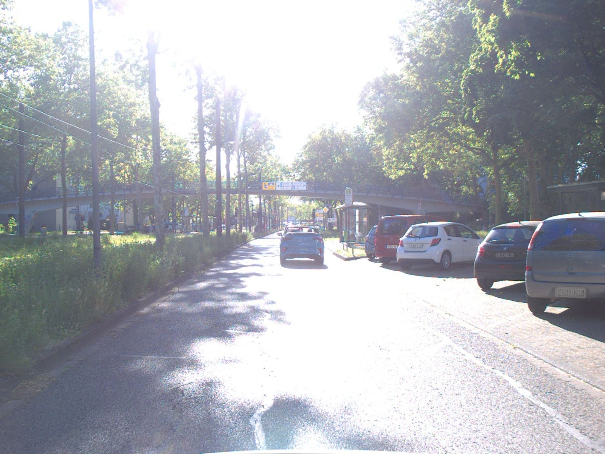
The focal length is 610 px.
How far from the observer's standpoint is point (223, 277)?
1760cm

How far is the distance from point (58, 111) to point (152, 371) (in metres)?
35.7

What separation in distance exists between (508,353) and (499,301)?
4.71 metres

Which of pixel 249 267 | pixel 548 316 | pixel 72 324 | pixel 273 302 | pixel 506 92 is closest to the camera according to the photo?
pixel 72 324

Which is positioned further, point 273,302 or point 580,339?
point 273,302

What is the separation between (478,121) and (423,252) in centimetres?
648

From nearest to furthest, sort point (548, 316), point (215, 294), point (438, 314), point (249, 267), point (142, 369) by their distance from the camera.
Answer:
point (142, 369), point (548, 316), point (438, 314), point (215, 294), point (249, 267)

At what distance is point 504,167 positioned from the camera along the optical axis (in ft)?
164

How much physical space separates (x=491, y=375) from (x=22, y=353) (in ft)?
15.6

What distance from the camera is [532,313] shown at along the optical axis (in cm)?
1042

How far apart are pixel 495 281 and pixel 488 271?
596mm

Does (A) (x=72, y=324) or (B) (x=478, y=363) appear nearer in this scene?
(B) (x=478, y=363)

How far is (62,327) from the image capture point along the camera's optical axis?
7.67 metres

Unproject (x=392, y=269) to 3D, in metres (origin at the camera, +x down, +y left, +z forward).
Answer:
(1.38, -3.07, 20.90)

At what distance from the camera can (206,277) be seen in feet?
57.1

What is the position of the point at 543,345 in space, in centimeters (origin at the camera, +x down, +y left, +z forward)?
(145, -310, 795)

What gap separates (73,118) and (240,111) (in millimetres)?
18889

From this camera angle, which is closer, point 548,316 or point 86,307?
point 86,307

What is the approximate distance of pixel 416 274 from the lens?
1880 centimetres

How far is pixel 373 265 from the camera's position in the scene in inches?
917

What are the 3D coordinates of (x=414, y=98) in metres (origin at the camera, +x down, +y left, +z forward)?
(-7.22, -6.56, 36.09)

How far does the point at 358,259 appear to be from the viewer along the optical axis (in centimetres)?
2716

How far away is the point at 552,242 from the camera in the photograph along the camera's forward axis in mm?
10190
